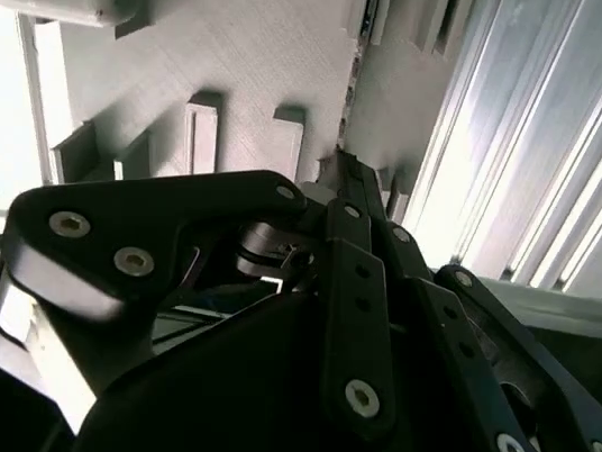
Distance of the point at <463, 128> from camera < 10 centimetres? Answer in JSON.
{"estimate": false}
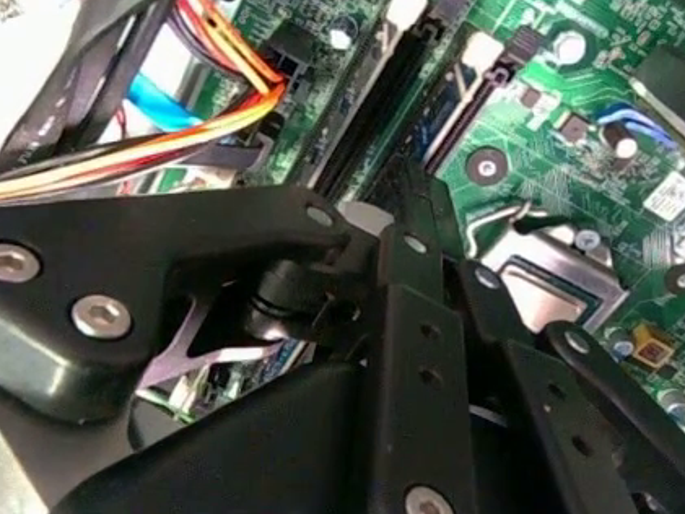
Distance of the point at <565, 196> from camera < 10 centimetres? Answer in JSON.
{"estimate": false}
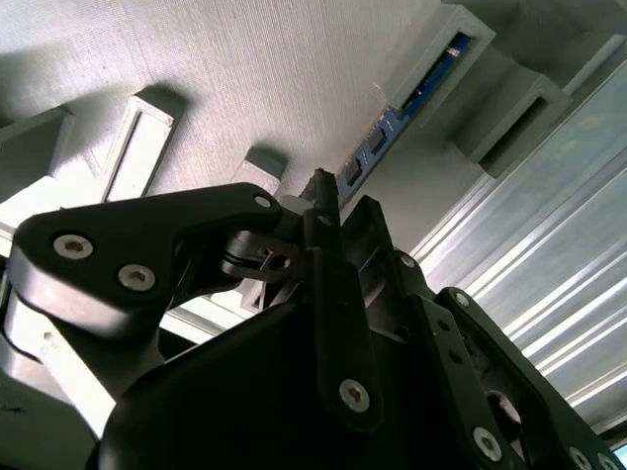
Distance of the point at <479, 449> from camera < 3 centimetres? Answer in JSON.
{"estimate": false}
